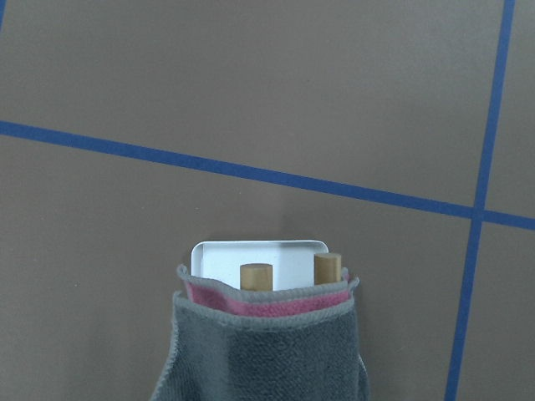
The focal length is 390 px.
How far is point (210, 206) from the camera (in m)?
0.300
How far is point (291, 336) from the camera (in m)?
0.172
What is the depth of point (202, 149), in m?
0.300
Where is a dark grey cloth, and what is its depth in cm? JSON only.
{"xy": [227, 357], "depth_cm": 17.6}
